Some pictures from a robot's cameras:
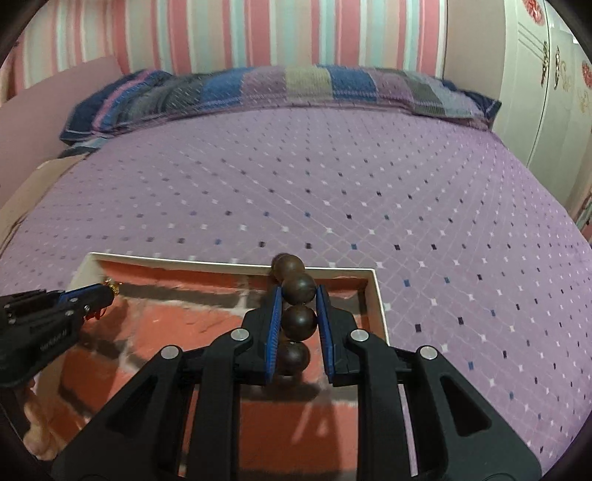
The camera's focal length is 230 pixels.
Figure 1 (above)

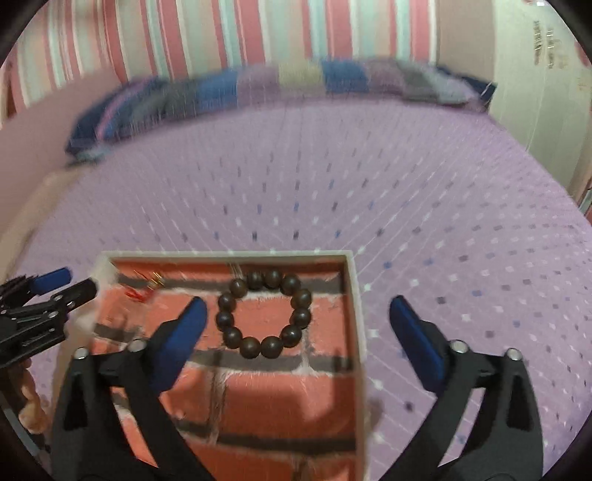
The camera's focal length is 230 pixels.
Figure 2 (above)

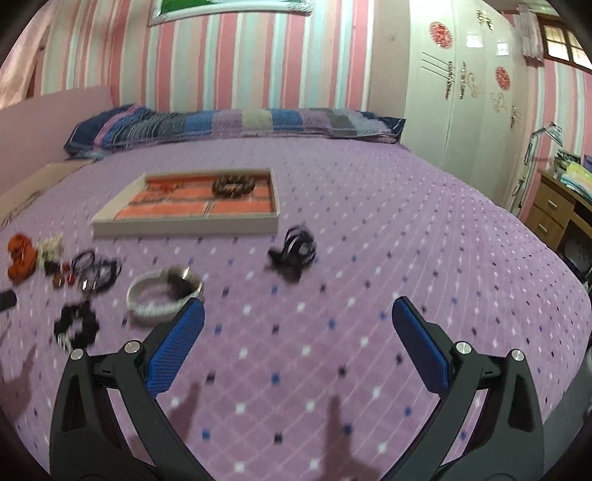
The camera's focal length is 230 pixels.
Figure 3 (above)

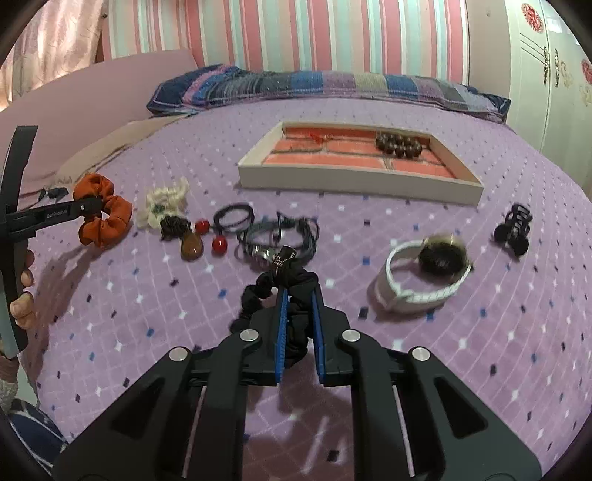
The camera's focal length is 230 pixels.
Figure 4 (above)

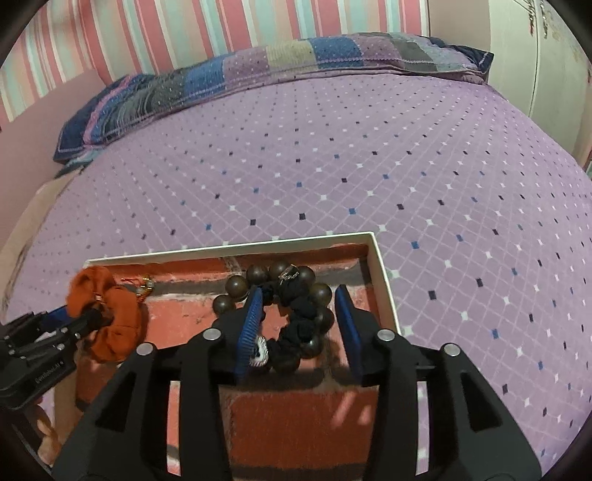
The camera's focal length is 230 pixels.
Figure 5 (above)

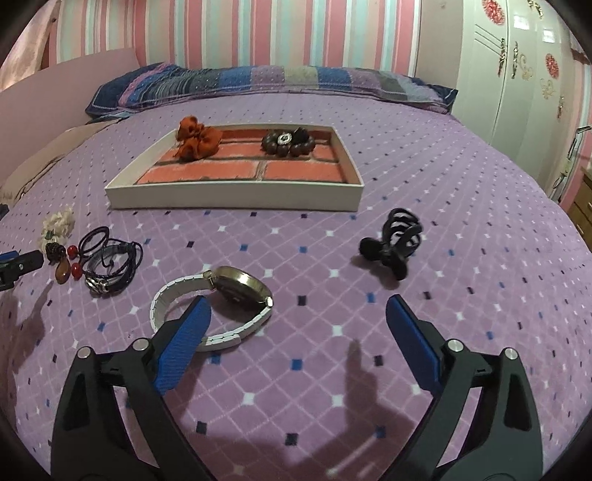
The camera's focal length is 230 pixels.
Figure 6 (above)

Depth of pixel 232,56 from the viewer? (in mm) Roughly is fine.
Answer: Roughly 1280 mm
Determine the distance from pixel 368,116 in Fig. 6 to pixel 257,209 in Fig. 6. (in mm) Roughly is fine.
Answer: Roughly 585 mm
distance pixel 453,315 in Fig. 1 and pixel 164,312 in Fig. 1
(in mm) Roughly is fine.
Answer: Roughly 292 mm
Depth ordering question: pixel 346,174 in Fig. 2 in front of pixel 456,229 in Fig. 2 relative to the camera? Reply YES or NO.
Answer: NO
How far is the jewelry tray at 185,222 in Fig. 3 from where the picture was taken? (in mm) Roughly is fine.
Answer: Roughly 305 mm
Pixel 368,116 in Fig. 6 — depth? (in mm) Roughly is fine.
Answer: Roughly 628 mm
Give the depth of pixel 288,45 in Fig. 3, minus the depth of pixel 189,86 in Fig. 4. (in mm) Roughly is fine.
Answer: 200 mm
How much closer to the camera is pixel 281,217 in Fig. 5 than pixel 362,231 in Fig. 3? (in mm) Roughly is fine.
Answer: 119 mm
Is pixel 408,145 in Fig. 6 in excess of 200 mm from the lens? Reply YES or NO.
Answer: YES
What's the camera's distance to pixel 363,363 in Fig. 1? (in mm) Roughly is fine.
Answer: Roughly 66 mm
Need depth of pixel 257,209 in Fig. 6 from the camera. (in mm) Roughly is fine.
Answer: Roughly 245 mm
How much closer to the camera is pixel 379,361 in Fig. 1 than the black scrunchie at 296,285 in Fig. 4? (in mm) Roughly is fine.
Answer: 59 mm
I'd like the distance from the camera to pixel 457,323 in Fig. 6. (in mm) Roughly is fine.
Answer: Roughly 141 mm
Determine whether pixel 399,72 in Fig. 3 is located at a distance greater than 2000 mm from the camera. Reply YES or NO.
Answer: NO
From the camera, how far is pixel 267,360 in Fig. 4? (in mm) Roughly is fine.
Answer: Roughly 70 mm
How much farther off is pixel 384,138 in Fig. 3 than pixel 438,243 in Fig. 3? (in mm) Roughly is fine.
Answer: Roughly 911 mm
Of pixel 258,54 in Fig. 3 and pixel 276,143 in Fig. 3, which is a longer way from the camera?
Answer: Pixel 258,54 in Fig. 3
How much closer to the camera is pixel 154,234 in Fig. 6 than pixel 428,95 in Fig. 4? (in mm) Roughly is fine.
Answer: 662 mm
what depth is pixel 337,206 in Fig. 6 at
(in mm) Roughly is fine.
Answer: Roughly 246 mm
